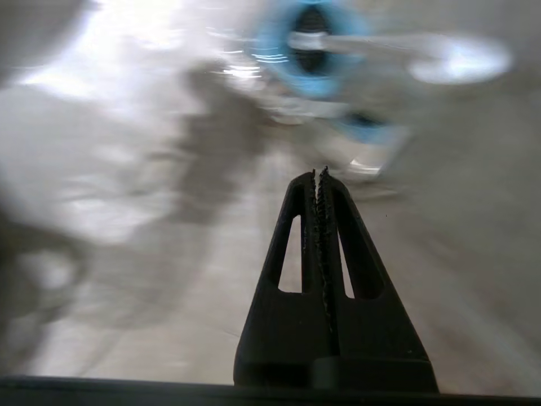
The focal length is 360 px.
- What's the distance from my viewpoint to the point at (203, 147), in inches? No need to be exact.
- Approx. 24 inches.
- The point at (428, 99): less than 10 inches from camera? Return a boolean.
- False
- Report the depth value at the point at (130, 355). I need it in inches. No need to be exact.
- Approx. 29 inches.
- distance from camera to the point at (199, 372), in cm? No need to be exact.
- Approx. 80 centimeters.
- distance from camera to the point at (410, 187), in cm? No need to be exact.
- Approx. 73 centimeters.
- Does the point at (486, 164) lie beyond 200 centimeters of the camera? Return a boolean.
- False
